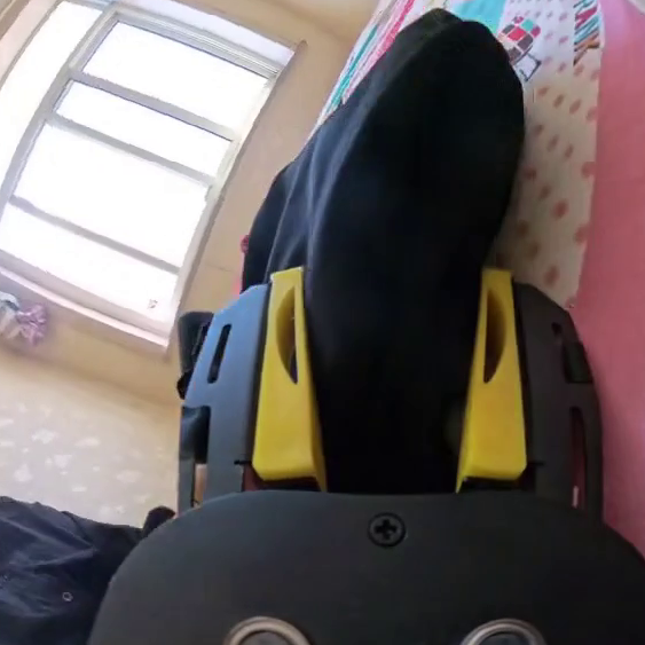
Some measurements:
How far from the camera would you say the point at column 542, row 132 is in meters? Answer in a sentence. -> Looking through the camera, the point at column 542, row 132 is about 0.119 m away.
Let me check the distance from the point at column 540, row 229 to the point at column 566, row 23. [meters] Answer in a sentence. -> The point at column 566, row 23 lies at a distance from the point at column 540, row 229 of about 0.166 m.
How far does the point at column 540, row 229 lie from the point of view of this shot in meters? Answer in a sentence. -> In camera coordinates, the point at column 540, row 229 has a depth of 0.112 m.
The point at column 260, row 163 is how far from the camera in meters? Answer in a sentence. -> The point at column 260, row 163 lies at roughly 1.502 m from the camera.
